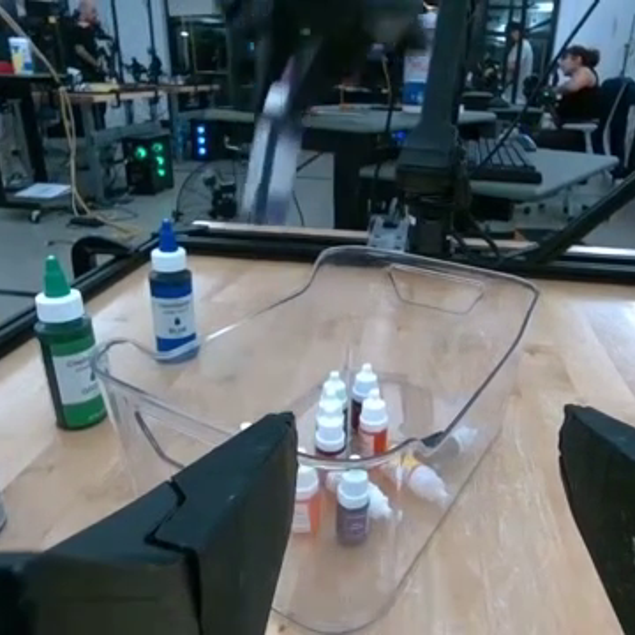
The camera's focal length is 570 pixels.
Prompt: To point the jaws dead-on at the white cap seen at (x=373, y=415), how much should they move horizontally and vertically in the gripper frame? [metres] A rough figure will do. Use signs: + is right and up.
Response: [-0.01, -0.12]

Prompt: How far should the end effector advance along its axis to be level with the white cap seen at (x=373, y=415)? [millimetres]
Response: 219

